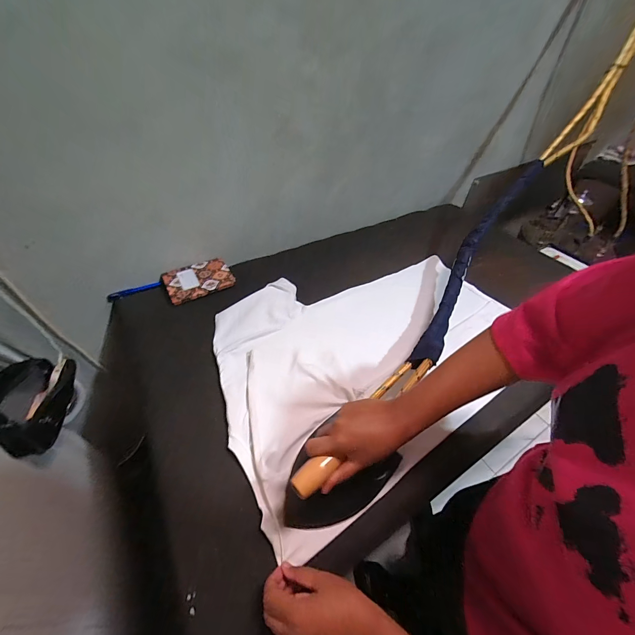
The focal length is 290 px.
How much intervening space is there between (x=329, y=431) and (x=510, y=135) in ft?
4.13

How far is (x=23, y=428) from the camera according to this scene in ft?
1.79

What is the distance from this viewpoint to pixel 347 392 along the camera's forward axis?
55.2 cm

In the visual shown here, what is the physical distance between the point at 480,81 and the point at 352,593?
50.43 inches

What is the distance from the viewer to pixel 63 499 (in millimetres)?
668

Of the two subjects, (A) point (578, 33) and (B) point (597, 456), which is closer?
(B) point (597, 456)

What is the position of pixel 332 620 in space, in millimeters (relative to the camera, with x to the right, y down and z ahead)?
(17, 328, 318)

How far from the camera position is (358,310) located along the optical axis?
733 mm

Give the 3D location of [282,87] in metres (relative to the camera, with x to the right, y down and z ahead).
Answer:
(-0.079, -0.524, 0.669)

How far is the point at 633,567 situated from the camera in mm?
177

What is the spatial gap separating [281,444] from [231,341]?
0.25 m

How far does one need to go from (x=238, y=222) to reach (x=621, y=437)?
0.90 meters

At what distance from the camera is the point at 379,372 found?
591 millimetres

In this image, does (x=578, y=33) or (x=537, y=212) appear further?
(x=537, y=212)

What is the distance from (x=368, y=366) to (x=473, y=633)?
0.41m

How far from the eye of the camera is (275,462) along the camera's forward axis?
0.46m

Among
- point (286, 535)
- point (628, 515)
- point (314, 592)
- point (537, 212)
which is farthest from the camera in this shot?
point (537, 212)

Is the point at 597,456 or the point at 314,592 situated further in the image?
the point at 314,592

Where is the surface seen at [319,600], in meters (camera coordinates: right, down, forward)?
(0.003, 0.317, 0.329)

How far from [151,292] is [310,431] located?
53.8 centimetres

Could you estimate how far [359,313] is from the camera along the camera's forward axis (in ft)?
2.39

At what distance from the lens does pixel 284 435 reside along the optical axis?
1.611 ft

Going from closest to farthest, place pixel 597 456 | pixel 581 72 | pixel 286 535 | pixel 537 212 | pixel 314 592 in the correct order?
pixel 597 456 < pixel 314 592 < pixel 286 535 < pixel 581 72 < pixel 537 212
